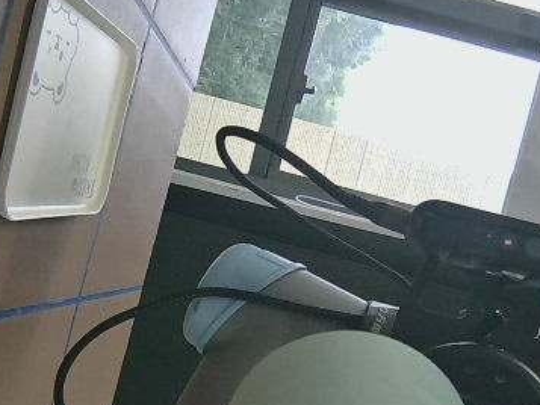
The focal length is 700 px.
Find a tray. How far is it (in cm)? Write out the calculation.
Pixel: (77, 68)
Endpoints: (44, 216), (93, 6)
Apparent span = √((93 - 44)² + (216 - 6)²) = 216 px
Actual span ≈ 22.2 cm
Distance from the camera = focal length · actual span / apparent span = 700 · 22.2 / 216 = 71.9 cm
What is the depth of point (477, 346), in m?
0.294
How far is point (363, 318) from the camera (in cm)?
40.4
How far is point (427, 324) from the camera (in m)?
0.336
